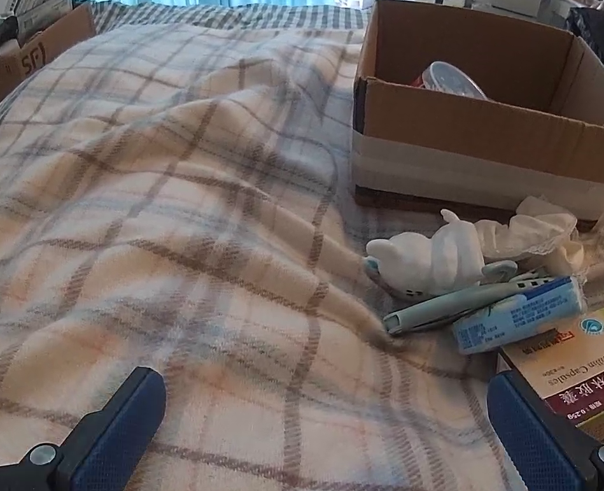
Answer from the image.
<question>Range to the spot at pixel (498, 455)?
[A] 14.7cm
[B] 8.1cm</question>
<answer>[A] 14.7cm</answer>
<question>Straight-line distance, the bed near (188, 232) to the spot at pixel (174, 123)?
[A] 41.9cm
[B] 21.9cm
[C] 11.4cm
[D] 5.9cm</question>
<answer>[C] 11.4cm</answer>
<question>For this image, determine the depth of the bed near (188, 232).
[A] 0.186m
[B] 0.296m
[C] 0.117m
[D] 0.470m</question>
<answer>[A] 0.186m</answer>
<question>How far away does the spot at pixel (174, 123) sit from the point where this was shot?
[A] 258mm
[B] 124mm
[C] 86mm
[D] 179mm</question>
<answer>[A] 258mm</answer>
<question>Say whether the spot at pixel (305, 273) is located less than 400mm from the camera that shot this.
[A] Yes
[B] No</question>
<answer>[A] Yes</answer>
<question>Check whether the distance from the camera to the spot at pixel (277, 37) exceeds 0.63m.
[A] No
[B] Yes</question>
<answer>[A] No</answer>
